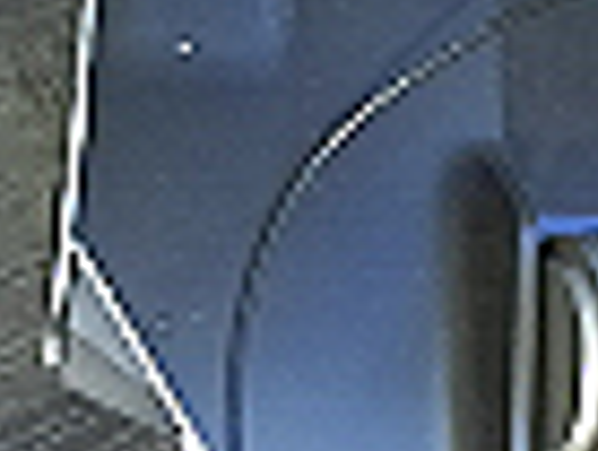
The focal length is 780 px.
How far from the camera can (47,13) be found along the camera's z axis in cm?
72.5

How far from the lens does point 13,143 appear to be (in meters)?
0.714

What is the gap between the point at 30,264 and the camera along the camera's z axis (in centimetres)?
70.8

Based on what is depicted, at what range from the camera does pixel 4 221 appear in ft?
2.324

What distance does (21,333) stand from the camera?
2.302 ft

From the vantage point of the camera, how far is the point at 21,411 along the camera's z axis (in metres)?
0.696
